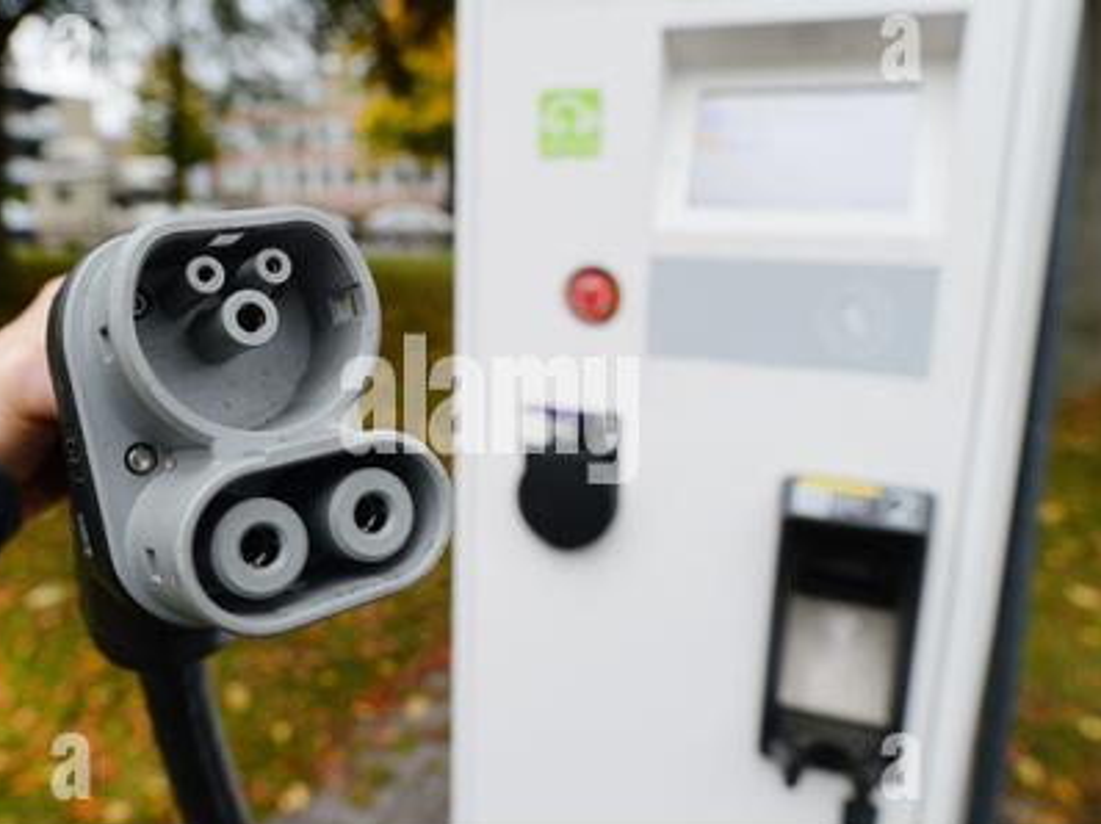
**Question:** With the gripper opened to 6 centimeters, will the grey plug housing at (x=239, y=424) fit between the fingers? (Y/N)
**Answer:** N

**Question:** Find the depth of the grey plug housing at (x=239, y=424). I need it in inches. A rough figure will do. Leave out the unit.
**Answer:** 18

